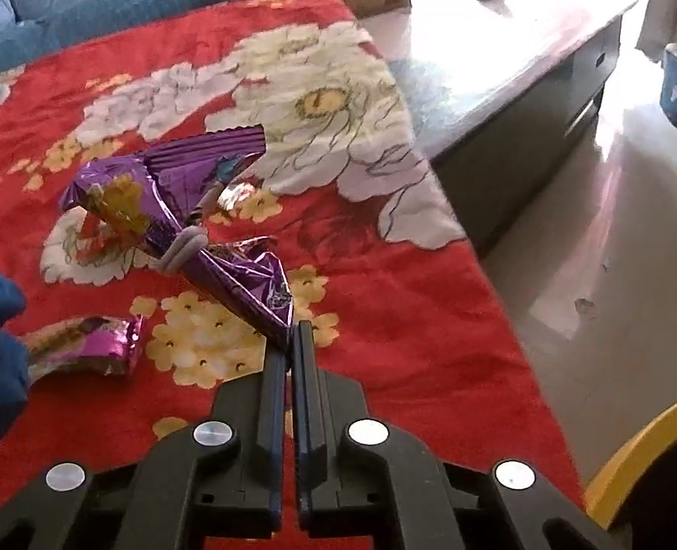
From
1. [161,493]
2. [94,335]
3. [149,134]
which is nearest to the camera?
[161,493]

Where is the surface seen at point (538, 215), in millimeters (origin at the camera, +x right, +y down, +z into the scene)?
(496, -136, 1074)

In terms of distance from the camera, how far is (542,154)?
0.947 metres

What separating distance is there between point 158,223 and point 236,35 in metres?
0.463

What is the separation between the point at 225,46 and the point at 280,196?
0.969 ft

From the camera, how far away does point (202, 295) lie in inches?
8.79

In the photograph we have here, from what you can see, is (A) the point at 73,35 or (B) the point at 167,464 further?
(A) the point at 73,35

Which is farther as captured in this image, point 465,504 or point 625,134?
point 625,134

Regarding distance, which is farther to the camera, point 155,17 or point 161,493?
point 155,17

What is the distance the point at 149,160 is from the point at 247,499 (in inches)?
3.73

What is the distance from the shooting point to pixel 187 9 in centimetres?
176.1

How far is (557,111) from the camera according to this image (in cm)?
88.8

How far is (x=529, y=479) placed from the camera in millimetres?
70

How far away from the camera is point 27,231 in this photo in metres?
0.276

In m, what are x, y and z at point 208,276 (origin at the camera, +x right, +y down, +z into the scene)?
(-0.032, 0.000, 0.113)

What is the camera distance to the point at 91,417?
0.176 m

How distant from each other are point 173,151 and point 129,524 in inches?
3.93

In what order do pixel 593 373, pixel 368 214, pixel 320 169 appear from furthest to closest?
1. pixel 593 373
2. pixel 320 169
3. pixel 368 214

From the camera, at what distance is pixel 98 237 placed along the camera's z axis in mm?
248

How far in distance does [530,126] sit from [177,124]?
2.179 feet

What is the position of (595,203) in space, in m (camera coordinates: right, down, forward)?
(0.680, -0.170, 1.086)

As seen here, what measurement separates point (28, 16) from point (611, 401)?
2944 mm

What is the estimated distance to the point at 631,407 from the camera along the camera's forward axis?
2.365 feet
